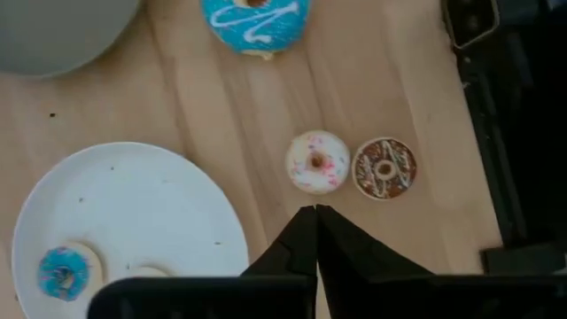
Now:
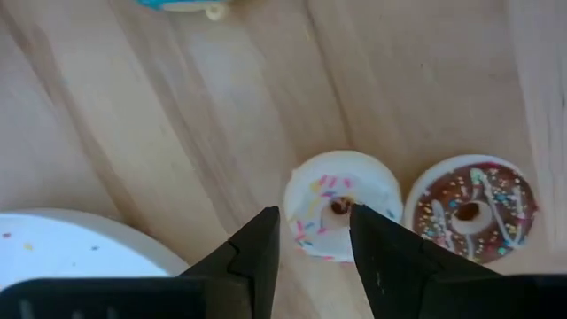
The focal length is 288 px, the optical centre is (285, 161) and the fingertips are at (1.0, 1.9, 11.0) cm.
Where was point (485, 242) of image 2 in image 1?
[392, 182]
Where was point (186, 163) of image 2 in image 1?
[233, 133]
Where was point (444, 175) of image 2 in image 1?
[370, 144]
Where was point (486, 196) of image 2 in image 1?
[391, 156]
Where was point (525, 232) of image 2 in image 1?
[412, 177]
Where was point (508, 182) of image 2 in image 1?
[400, 148]
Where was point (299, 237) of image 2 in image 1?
[293, 168]
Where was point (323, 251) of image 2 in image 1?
[306, 180]
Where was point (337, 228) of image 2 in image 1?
[314, 170]
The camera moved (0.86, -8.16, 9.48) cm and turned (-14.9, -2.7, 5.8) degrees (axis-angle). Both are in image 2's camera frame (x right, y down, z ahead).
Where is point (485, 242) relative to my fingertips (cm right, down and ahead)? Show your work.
In image 1: (392, 182)
Lens distortion: small
Corrected for the turn = (392, 182) rotated by (14.9, 2.7, -5.8) degrees = (408, 94)
Parallax in y = 94 − 242 = -148 px
Pixels from centre = 94 − 161 = -67 px
Depth = (focal length × move down − pixels from centre × move ahead) / parallax = (288 × (-8.16) − (-67) × 9.48) / (-148) = (-2350.08 − (-635.16)) / (-148) = -1714.92 / (-148) = 11.6 cm
Right of the camera = (x − centre x) × depth / focal length = (485 − 285) × 11.6 / 288 = 8.1 cm
Down from the camera = (y − centre y) × depth / focal length = (242 − 161) × 11.6 / 288 = 3.3 cm
Offset = (right, down, depth) − fingertips = (8.1, 3.3, 11.6) − (1.0, 1.9, 11.0) = (7.1, 1.4, 0.6) cm
Would closing now pinch that exact spot? no
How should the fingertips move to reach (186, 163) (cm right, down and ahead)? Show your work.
In image 1: (233, 133)
Lens distortion: small
Corrected for the turn = (233, 133) rotated by (14.9, 2.7, -5.8) degrees = (238, 59)
Parallax in y = 59 − 163 = -104 px
Pixels from centre = 59 − 161 = -102 px
Depth = (focal length × move down − pixels from centre × move ahead) / parallax = (288 × (-8.16) − (-102) × 9.48) / (-104) = (-2350.08 − (-966.96)) / (-104) = -1383.12 / (-104) = 13.3 cm
Right of the camera = (x − centre x) × depth / focal length = (186 − 285) × 13.3 / 288 = -4.6 cm
Down from the camera = (y − centre y) × depth / focal length = (163 − 161) × 13.3 / 288 = 0.1 cm
Offset = (right, down, depth) − fingertips = (-4.6, 0.1, 13.3) − (1.0, 1.9, 11.0) = (-5.6, -1.8, 2.3) cm
Would closing now pinch that exact spot? no
